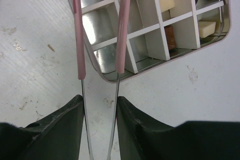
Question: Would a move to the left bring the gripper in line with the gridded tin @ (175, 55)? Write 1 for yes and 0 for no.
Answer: 0

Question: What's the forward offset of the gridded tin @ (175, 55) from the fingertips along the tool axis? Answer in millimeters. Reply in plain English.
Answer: Along the tool axis, the gridded tin @ (175, 55) sits beyond the tool tip by 69 millimeters.

